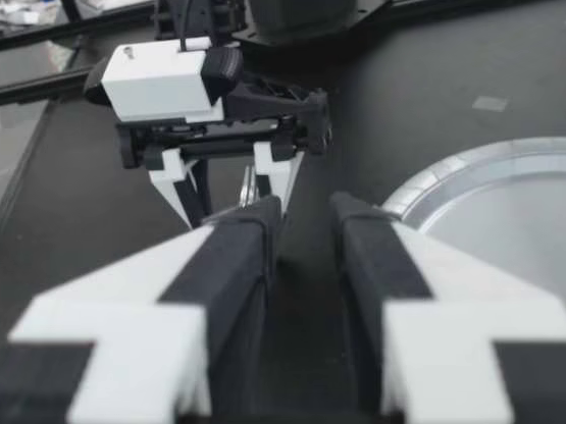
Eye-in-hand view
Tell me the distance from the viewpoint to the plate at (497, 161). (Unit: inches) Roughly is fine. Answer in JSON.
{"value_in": 19}

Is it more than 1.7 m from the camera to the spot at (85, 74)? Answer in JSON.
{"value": false}

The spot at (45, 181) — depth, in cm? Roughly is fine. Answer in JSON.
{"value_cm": 63}

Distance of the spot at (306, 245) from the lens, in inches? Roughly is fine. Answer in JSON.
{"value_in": 19}

